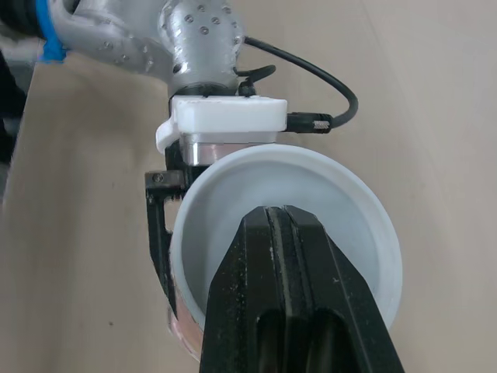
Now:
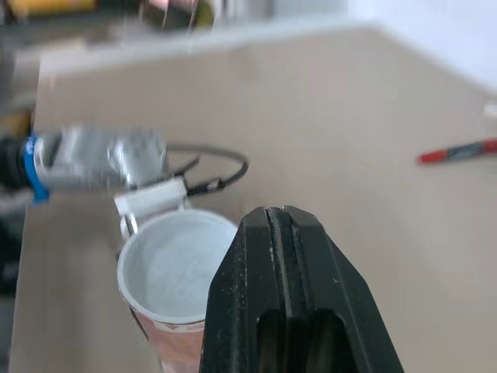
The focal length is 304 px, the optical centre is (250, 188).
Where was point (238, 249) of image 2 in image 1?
on the gripper
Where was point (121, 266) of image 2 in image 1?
moved
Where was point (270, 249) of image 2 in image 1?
on the gripper
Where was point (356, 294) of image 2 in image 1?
on the gripper
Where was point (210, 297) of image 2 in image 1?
on the gripper
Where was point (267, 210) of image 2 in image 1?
on the gripper
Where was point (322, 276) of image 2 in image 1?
on the gripper
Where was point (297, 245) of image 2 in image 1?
on the gripper
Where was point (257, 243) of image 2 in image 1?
on the gripper
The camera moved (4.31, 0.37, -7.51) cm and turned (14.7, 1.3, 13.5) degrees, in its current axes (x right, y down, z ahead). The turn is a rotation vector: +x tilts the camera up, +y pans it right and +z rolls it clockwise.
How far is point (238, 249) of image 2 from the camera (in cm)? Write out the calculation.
In image 1: it moves with the camera, so can't triangulate
Estimated depth ≈ 7.0 cm
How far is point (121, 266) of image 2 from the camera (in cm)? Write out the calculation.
In image 1: it moved, so can't triangulate
Estimated depth ≈ 15.1 cm
